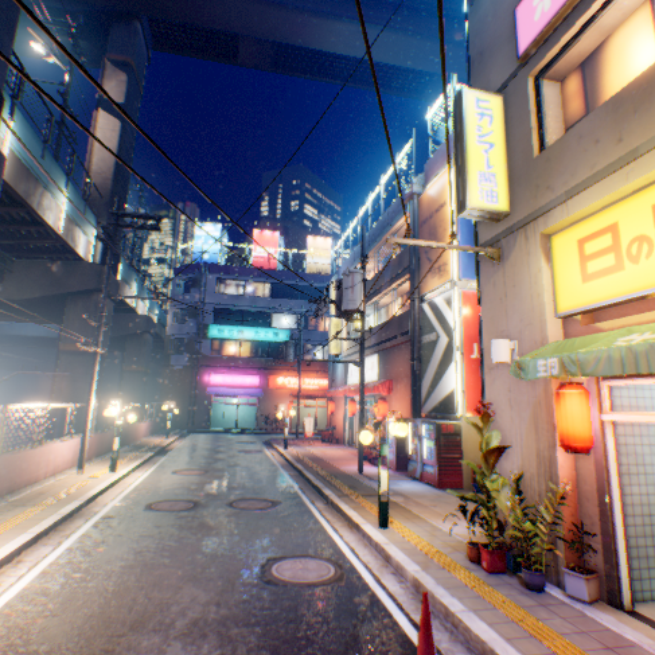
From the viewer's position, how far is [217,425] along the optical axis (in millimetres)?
42871

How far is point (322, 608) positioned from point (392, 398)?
14.8m

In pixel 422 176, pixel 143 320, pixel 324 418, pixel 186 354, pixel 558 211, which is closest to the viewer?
pixel 558 211

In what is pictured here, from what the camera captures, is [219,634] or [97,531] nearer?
[219,634]

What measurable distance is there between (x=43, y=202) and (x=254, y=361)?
26.4 metres

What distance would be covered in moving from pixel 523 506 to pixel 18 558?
826 centimetres

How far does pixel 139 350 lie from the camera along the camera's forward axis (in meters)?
35.0

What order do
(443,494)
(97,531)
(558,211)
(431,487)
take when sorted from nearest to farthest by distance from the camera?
(558,211) < (97,531) < (443,494) < (431,487)

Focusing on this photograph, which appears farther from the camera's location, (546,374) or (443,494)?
(443,494)

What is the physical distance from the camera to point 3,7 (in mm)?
11604

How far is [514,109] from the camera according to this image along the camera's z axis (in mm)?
7958

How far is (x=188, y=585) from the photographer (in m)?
6.53

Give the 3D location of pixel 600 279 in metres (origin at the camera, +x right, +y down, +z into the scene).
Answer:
(3.83, -0.69, 6.03)

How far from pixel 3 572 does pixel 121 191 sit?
2234 centimetres

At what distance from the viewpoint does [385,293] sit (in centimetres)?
2276

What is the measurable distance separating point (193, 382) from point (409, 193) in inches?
1117

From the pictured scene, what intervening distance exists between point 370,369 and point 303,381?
60.8 ft

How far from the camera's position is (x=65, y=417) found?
68.8 ft

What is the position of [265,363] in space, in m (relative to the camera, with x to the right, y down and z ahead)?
(-5.94, 3.44, 41.55)

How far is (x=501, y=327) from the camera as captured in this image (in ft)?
26.3

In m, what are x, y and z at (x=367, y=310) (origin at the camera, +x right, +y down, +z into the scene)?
(2.54, -1.13, 26.97)

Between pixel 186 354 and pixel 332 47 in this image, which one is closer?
pixel 332 47

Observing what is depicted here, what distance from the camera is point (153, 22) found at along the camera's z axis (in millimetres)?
26713
